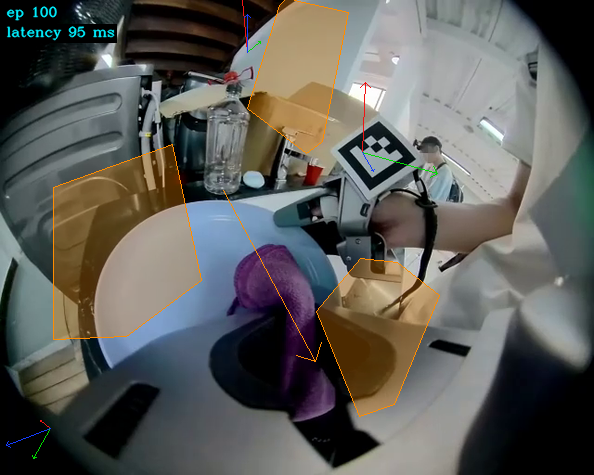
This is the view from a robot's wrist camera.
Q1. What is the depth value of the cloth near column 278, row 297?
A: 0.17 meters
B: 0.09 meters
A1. B: 0.09 meters

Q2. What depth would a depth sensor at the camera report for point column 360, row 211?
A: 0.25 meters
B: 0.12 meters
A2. B: 0.12 meters

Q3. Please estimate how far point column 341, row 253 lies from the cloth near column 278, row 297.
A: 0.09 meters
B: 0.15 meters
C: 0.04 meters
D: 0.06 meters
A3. A: 0.09 meters

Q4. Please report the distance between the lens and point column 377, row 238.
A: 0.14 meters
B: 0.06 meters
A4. A: 0.14 meters

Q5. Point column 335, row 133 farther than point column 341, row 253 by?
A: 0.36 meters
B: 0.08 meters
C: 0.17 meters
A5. A: 0.36 meters

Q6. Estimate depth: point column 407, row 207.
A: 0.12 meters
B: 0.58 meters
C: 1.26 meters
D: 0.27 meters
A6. A: 0.12 meters

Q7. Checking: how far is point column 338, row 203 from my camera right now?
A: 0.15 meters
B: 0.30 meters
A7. A: 0.15 meters

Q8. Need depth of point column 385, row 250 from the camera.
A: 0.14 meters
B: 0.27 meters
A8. A: 0.14 meters

